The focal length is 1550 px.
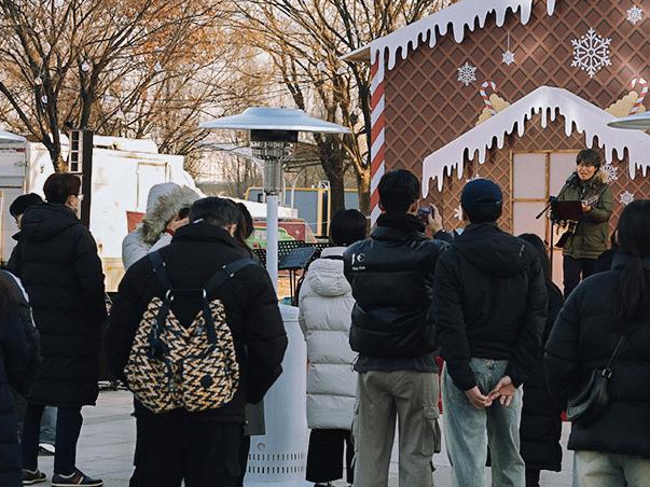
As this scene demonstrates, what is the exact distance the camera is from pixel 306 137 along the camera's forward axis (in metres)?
40.3

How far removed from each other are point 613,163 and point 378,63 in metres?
3.20

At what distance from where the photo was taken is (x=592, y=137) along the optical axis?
16827mm

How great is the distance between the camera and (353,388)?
31.7 feet

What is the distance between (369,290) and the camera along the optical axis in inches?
320

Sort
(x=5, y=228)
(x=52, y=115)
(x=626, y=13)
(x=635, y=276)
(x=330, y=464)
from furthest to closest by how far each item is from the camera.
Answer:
(x=52, y=115), (x=5, y=228), (x=626, y=13), (x=330, y=464), (x=635, y=276)

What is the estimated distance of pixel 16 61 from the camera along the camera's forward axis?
3803cm

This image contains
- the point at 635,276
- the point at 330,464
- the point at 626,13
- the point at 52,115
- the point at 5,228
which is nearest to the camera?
the point at 635,276

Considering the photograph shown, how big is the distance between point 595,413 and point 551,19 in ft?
39.6

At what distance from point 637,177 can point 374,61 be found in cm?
355

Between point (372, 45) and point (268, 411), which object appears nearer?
point (268, 411)

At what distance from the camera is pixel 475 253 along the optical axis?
7779 millimetres

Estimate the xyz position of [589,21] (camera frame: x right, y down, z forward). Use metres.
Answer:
(2.92, -2.46, 17.17)

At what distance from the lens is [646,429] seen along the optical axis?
18.7 ft

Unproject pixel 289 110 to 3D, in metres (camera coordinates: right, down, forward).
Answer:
(-0.25, -0.93, 10.83)

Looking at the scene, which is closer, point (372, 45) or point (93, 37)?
point (372, 45)

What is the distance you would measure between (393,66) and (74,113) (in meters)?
22.2

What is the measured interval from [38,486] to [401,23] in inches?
1005

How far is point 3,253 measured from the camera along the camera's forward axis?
103 ft

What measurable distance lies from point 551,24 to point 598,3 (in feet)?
1.85

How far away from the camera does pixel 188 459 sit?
6.36m

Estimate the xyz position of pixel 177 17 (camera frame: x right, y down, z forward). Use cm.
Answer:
(-354, -542, 3706)

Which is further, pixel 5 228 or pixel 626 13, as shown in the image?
pixel 5 228
